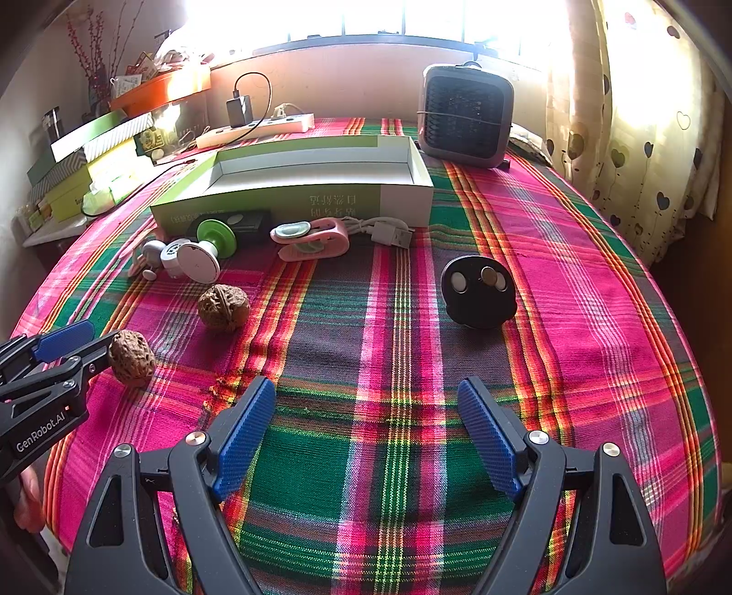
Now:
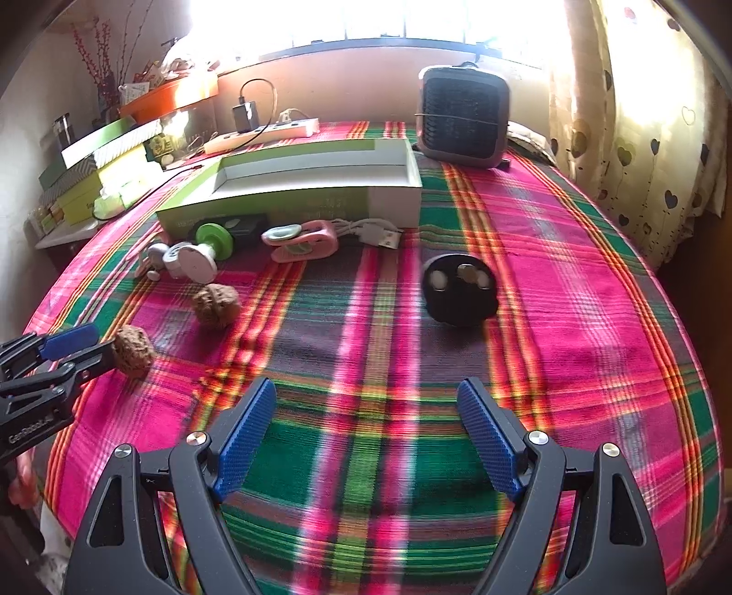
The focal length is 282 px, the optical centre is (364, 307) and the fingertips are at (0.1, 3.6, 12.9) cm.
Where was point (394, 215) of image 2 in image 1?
[406, 214]
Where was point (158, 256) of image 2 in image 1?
[154, 253]
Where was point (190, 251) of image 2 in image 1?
[192, 248]
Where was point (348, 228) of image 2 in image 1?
[358, 226]
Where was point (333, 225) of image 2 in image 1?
[343, 223]
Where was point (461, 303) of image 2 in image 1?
[481, 305]
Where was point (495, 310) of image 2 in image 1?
[514, 312]
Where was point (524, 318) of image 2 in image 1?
[538, 319]
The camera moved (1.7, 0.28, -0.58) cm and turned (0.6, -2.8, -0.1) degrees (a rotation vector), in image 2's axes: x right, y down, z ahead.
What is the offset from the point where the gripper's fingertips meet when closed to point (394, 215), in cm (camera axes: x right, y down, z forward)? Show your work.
In image 1: (406, 214)
Lens distortion: small
Without the rotation = (406, 214) rotated by (-0.6, 2.8, 0.1) degrees = (420, 217)
Shift in x = 420 - 394 = 26 px
Pixels from centre = 420 - 364 = 56 px
Depth = (focal length * move right - pixels from centre * move ahead) / shift = (282 * 1.7 - 56 * (-0.58)) / 26 = (479.4 - (-32.48)) / 26 = 511.88 / 26 = 19.7 cm
Right of the camera: about 2.2 cm
Down from the camera: about -6.7 cm
Offset = (right, down, depth) - fingertips = (2.2, -6.7, 19.7) - (0.1, 3.6, 12.9) = (2.1, -10.3, 6.8) cm
Between the fingers? no
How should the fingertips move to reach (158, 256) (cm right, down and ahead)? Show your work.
In image 1: (154, 253)
Lens distortion: too large to triangulate
Depth by eye: about 18.5 cm
Right of the camera: about -17.1 cm
Down from the camera: about -4.2 cm
Offset = (right, down, depth) - fingertips = (-17.1, -4.2, 18.5) - (0.1, 3.6, 12.9) = (-17.2, -7.8, 5.6) cm
Between the fingers? no
